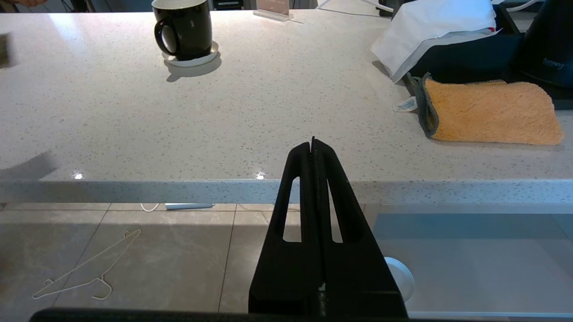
How far back from the lens is pixel 84,246 in centimeters?
=> 116 cm
Point to the cup, then give the depth in centimeters. If something is missing from the image, reply null.
=> 183,29, 44 cm
At what distance from the camera does pixel 95,247 appear in centimeters?
=> 116 cm
